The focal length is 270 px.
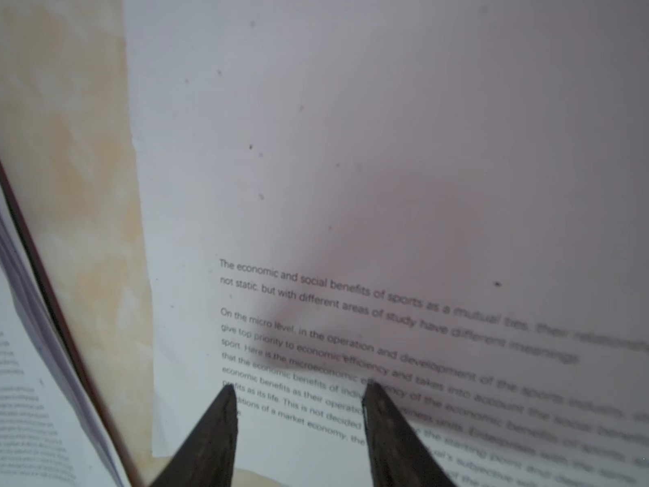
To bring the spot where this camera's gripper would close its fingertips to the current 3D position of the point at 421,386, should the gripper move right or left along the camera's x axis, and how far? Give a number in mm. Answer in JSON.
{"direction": "right", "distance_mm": 42}

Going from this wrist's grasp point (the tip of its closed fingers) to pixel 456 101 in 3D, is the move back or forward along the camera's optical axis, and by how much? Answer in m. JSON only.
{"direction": "back", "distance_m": 0.019}

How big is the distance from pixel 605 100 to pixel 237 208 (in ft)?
0.329

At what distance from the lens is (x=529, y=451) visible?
93 mm

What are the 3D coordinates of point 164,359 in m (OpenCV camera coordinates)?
(-0.075, 0.050, 0.119)

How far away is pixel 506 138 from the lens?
0.244 feet

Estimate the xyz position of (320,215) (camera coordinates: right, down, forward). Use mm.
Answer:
(-2, -8, 89)

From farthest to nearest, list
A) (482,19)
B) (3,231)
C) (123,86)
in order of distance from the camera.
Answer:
(3,231), (123,86), (482,19)

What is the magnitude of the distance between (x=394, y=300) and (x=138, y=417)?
144 millimetres

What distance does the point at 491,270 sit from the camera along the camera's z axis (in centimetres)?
8.3

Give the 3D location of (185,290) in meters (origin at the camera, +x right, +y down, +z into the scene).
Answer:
(-0.058, 0.018, 0.107)

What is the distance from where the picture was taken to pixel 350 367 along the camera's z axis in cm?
10.0

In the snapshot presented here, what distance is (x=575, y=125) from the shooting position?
0.233 ft

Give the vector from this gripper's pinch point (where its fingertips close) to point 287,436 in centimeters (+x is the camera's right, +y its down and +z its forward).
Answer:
(-0.6, 2.6, 2.0)

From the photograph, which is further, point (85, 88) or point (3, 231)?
point (3, 231)

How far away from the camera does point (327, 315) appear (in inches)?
3.83

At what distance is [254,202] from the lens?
0.301 feet

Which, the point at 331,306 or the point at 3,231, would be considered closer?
the point at 331,306

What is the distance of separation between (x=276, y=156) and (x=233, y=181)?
0.018 meters

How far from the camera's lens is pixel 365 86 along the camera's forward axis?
7.8cm

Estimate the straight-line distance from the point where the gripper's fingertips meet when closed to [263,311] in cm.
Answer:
3.1

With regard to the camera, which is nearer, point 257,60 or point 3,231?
point 257,60

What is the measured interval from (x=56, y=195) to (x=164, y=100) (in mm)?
72

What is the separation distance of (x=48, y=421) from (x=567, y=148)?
10.52 inches

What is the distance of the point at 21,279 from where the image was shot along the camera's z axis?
0.405 ft

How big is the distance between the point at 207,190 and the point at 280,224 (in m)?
0.029

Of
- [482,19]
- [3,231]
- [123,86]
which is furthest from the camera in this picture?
[3,231]
